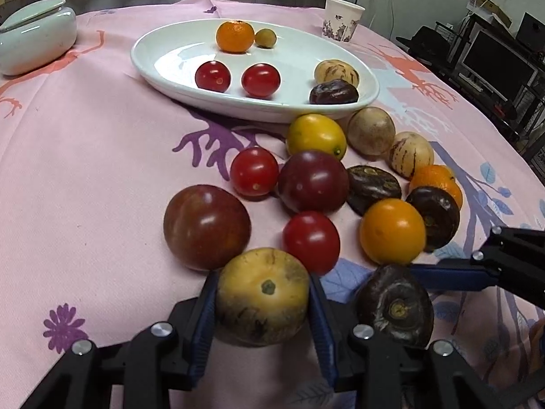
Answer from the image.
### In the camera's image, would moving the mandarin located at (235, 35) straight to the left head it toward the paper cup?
no

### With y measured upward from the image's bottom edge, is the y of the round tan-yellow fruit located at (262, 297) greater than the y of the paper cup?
no

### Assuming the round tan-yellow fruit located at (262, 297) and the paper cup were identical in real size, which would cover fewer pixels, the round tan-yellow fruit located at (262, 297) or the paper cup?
the paper cup

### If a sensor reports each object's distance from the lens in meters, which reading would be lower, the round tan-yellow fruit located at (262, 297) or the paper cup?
the round tan-yellow fruit

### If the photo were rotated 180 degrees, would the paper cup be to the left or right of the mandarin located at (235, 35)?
left

